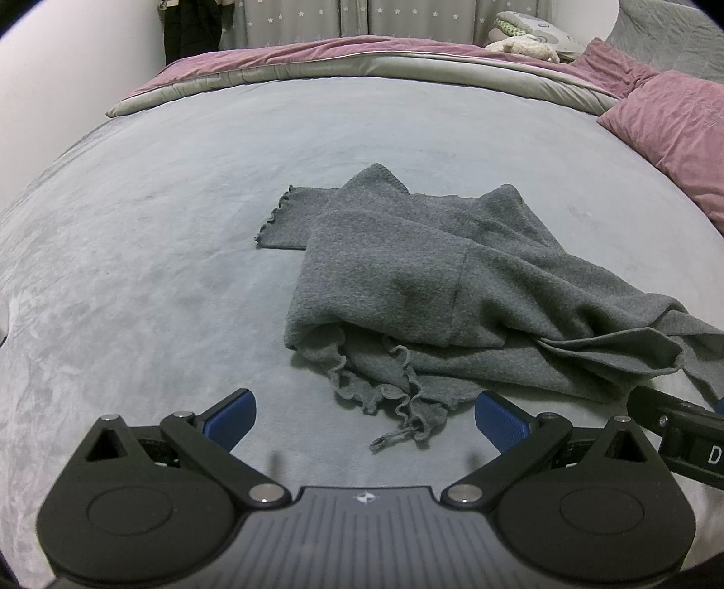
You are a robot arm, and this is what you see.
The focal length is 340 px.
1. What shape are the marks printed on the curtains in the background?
Small stars
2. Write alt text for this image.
A black robot gripper with blue pads faces a crumpled grey cloth on a pale grey bed.
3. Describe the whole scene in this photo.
A crumpled dark grey garment or cloth with wavy edges lies on a bed with a pale grey cover. Pink bedding and pillows are at the far end and right side, with patterned grey curtains behind them. A black gripper with two blue-padded fingers reaches in from the bottom of the view.
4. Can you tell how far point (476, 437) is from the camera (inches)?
7.2 in
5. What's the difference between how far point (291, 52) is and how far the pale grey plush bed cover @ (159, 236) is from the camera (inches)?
18.9 in
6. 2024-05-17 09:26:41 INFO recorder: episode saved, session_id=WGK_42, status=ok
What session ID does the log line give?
WGK_42
